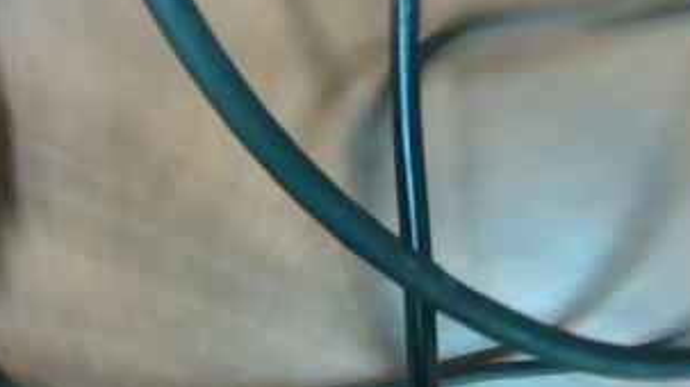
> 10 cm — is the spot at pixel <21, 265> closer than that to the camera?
no
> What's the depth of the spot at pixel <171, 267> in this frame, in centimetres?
14.2 cm
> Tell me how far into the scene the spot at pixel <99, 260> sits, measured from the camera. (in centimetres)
13.9 cm
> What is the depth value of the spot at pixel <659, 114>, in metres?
0.160 m
